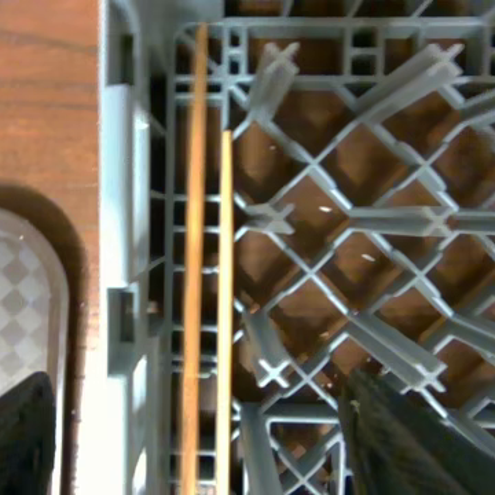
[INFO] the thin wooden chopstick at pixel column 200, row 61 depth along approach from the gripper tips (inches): 6.6
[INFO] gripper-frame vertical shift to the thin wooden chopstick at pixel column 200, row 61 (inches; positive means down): -2.5
